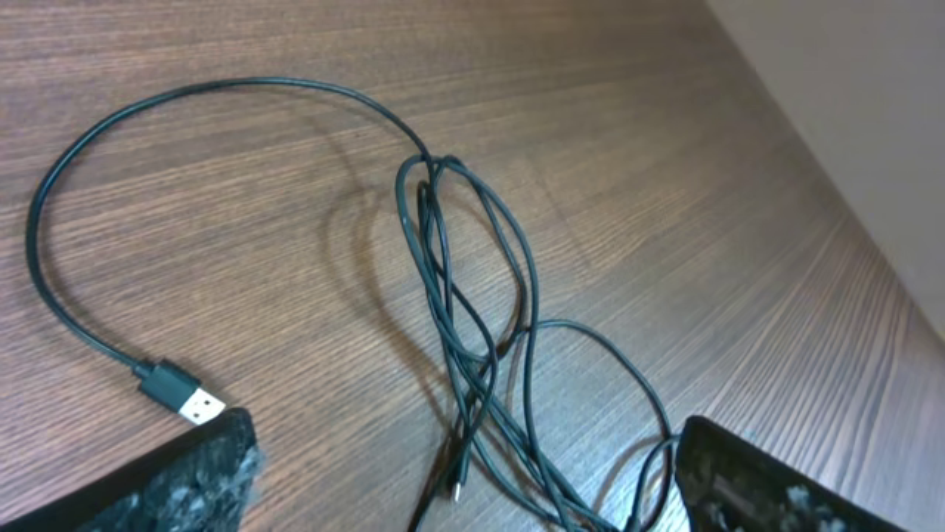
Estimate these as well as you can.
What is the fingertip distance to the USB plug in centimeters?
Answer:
14.4 centimeters
